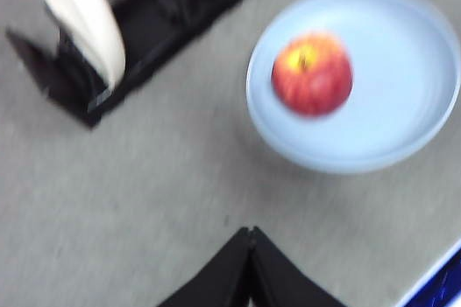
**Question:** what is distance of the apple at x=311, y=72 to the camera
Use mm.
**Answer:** 382

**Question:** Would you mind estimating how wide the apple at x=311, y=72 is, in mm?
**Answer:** 76

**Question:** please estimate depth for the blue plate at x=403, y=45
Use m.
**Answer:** 0.403

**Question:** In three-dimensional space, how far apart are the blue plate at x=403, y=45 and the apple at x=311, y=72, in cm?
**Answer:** 10.3

